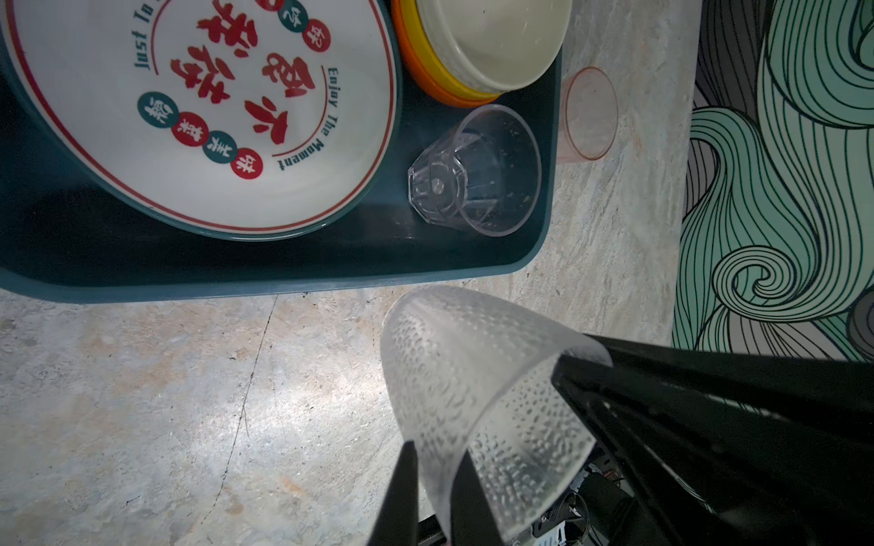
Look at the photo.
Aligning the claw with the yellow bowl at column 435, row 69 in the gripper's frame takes 0.006 meters right and 0.115 meters up.
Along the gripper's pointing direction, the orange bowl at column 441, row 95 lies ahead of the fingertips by 0.204 meters.
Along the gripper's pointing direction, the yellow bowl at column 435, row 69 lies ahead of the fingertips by 0.187 meters.
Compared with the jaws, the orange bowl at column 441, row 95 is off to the right.
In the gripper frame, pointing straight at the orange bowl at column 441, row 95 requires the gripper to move up.
